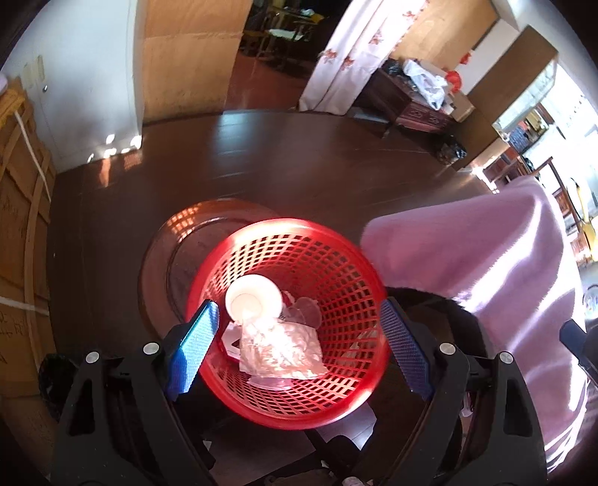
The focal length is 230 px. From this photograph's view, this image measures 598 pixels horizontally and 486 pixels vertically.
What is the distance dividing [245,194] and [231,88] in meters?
1.166

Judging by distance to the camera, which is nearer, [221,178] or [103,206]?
[103,206]

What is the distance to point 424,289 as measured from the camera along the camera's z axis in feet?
0.659

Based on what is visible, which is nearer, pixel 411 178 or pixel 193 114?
pixel 193 114

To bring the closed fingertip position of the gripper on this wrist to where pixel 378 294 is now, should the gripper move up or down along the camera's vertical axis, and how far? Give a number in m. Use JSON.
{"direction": "down", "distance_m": 0.026}

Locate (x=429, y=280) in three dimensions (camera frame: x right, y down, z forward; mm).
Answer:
(126, 40, 195)

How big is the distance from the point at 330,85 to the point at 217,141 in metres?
0.973

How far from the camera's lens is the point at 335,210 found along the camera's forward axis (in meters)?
1.078

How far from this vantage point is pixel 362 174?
1.286 m

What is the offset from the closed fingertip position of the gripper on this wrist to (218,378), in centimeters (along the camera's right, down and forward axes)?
(-6.4, 7.5, 1.8)

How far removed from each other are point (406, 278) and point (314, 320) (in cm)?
15.7

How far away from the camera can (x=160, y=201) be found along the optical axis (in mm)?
759

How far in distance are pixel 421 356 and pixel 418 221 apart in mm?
181

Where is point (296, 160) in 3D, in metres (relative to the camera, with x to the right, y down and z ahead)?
(-0.018, -0.407, 1.152)

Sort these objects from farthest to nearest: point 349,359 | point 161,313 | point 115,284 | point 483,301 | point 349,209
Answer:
point 349,209 → point 115,284 → point 161,313 → point 349,359 → point 483,301

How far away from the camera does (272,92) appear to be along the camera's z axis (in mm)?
1607

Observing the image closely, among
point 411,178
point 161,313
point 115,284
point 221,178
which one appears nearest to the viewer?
point 161,313

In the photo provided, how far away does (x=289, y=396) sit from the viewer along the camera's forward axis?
0.211 metres

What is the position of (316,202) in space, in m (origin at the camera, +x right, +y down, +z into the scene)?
(0.079, -0.172, 1.062)

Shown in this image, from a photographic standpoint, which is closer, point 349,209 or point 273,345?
point 273,345

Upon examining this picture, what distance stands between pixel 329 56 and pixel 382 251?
1.536 metres

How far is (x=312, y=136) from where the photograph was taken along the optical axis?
1.315 metres

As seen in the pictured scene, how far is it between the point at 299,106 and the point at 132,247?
1487mm

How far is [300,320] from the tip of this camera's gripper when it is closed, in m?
0.214

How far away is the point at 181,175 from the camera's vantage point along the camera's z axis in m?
0.854

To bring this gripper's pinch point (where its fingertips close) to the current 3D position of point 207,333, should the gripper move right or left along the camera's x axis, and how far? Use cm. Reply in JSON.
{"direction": "left", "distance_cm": 4.6}

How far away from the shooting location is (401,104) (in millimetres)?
1305
